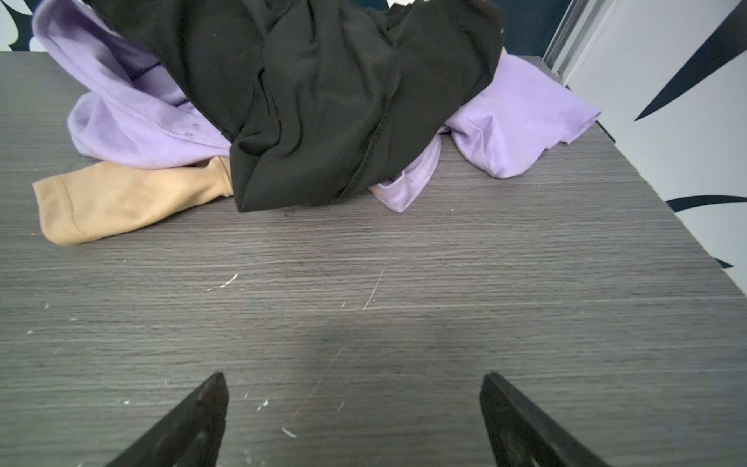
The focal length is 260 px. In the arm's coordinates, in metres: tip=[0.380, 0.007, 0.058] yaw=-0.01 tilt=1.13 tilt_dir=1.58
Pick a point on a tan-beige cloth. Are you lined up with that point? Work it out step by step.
Tan-beige cloth: pixel (116, 202)
Going straight down, the gripper lands at: (356, 403)
Error right in the image ≈ -0.169 m
Error up in the image ≈ 0.114 m
Image right, in the arm's axes = (cos(yaw), sin(yaw)) = (cos(-0.01), sin(-0.01)) = (1.000, -0.010)
Image up, in the arm's axes = (-sin(yaw), cos(yaw)) = (0.010, 1.000)
Move = error right × image right + error up × image up = -0.169 × (1.000, -0.010) + 0.114 × (0.010, 1.000) = (-0.168, 0.116) m
Target = tip + move = (0.380, 0.007) + (-0.168, 0.116) = (0.212, 0.123) m
Distance to move = √((-0.168)² + 0.116²) = 0.204 m
Lined up (within 0.02 m)? 0.204 ≥ 0.02, so no
